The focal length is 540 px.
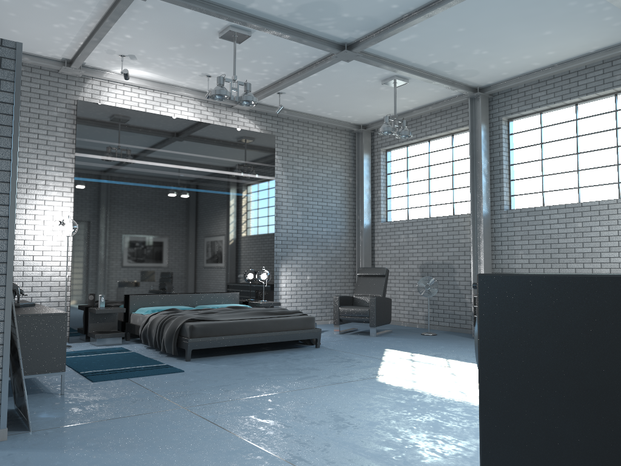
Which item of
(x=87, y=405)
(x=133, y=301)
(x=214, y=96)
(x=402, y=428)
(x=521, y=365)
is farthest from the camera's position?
(x=133, y=301)

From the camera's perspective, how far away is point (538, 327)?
566 millimetres

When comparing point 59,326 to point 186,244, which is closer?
point 59,326

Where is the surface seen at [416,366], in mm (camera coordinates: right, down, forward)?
(1161, 1459, 5867)

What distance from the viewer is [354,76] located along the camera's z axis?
820 cm

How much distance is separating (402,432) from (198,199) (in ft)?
20.3

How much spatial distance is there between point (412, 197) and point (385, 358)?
465 cm

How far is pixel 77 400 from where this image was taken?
14.1ft

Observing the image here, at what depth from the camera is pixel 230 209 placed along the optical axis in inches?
361

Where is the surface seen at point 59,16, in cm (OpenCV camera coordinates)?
(-294, -254, 630)

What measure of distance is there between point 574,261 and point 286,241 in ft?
15.8

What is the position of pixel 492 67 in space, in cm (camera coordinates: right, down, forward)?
(265, -241, 784)

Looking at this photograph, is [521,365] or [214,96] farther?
[214,96]

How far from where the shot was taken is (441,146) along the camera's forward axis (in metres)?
9.86

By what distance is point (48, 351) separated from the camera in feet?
14.6

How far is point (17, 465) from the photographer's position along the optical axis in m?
2.87

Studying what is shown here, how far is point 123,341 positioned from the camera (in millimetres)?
7843

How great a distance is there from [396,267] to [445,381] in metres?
5.36

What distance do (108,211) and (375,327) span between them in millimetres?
4447

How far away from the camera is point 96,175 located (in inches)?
311

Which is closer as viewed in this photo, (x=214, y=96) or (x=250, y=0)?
(x=250, y=0)

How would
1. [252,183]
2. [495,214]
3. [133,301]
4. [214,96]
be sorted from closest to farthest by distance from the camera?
[214,96], [133,301], [495,214], [252,183]

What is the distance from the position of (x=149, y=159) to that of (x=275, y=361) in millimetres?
4031
